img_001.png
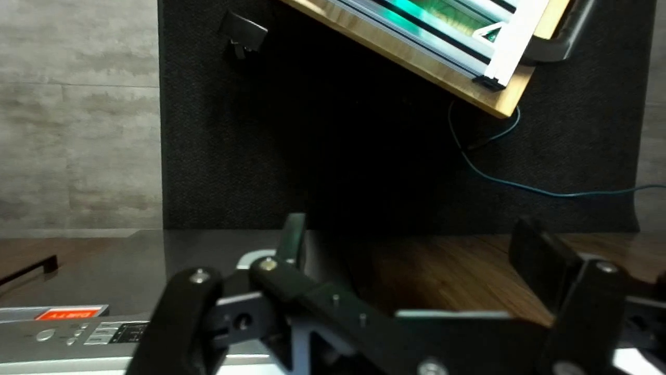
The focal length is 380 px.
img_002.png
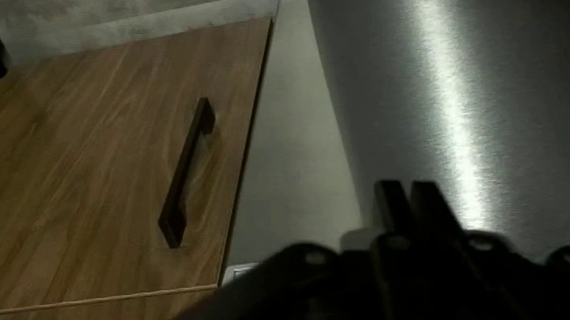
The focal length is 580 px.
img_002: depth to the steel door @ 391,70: 0.67 metres
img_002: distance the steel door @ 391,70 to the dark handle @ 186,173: 0.27 metres
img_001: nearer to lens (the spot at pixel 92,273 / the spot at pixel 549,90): the spot at pixel 92,273
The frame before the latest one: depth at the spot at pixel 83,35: 1.12 metres
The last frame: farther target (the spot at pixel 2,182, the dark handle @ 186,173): the spot at pixel 2,182
